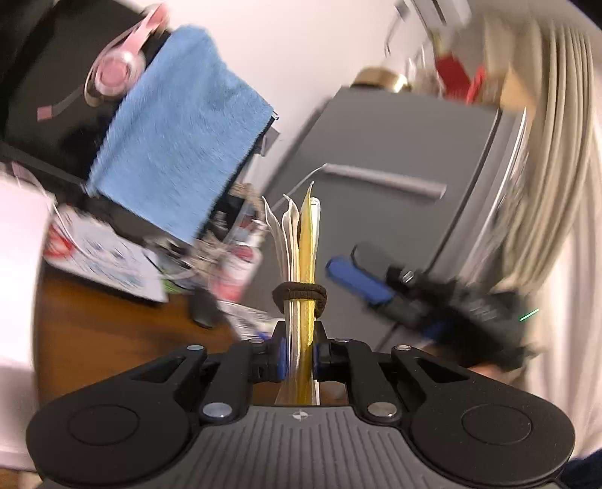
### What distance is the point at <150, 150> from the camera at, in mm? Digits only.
445

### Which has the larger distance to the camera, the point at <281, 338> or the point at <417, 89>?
point at <417, 89>

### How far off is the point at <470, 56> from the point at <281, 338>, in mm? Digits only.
1657

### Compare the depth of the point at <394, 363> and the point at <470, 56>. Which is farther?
point at <470, 56>

